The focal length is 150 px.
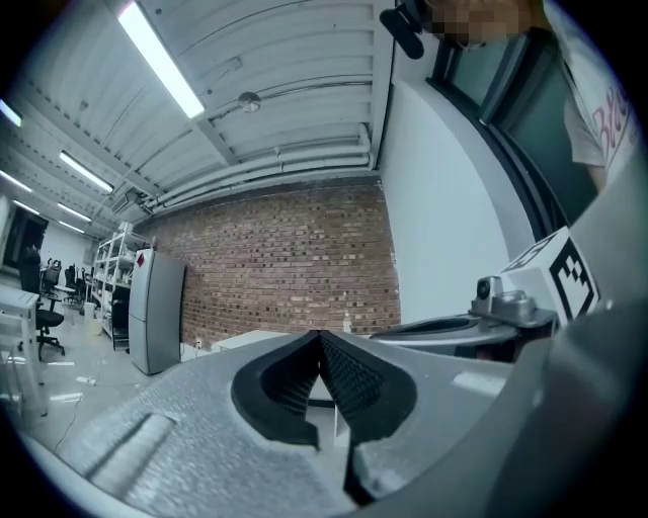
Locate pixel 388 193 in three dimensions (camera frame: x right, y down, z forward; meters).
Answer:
(0.778, -0.707, 1.584)

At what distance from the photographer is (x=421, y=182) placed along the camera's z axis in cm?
89.1

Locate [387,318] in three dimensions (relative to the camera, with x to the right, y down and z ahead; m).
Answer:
(0.650, 0.604, 1.345)

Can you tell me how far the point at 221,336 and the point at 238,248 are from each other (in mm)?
1090

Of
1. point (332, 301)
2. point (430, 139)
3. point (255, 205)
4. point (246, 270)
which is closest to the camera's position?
point (430, 139)

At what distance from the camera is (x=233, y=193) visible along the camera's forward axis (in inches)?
80.71

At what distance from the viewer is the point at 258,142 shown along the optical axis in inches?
64.40

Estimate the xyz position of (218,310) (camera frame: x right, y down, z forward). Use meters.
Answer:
(-1.221, 0.656, 1.589)

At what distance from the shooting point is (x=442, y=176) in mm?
658

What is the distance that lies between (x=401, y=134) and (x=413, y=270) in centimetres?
118.3

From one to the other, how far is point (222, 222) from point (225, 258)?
1.870 ft

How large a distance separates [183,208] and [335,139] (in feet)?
9.22

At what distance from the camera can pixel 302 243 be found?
1.66 meters

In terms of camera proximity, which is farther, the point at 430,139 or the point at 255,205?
the point at 255,205

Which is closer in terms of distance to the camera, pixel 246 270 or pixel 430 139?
pixel 430 139

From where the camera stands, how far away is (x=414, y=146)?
87.5cm

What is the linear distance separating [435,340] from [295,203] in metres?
1.92

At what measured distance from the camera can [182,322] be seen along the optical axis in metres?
1.61

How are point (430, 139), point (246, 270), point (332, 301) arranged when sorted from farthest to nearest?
point (246, 270)
point (332, 301)
point (430, 139)

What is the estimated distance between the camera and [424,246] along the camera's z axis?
95.2 cm

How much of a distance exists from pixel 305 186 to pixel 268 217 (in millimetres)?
612

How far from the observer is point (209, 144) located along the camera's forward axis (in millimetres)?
1311

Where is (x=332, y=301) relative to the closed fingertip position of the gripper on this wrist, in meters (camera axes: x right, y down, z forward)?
(0.117, 0.400, 1.345)

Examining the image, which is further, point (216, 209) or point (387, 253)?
point (216, 209)

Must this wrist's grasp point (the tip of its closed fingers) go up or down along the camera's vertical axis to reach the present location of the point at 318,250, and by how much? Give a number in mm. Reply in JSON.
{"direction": "up", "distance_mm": 111}

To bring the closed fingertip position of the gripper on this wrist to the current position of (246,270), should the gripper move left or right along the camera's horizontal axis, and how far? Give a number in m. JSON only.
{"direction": "left", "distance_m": 0.855}

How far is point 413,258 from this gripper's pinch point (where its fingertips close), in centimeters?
125.9
